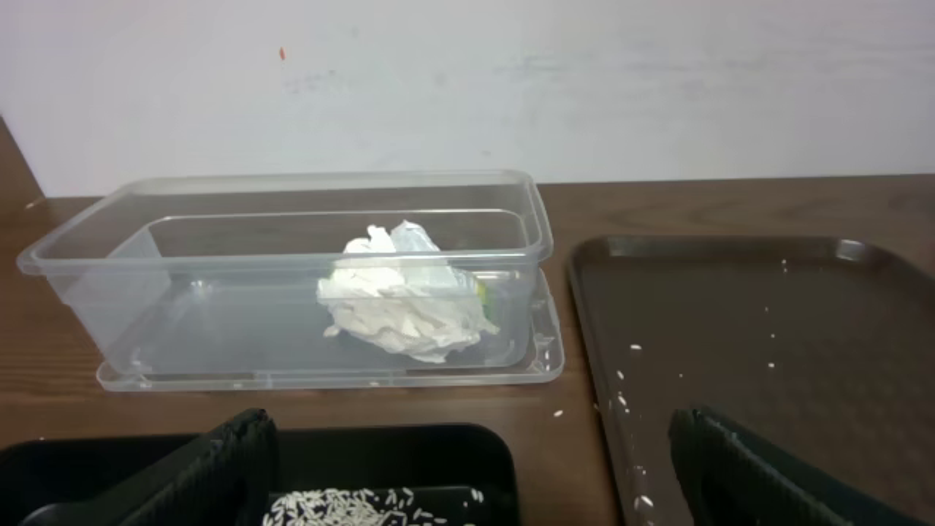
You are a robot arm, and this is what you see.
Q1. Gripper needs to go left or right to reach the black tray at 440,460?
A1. Left for the black tray at 440,460.

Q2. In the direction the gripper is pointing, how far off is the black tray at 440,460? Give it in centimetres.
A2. Close to 10.8 centimetres.

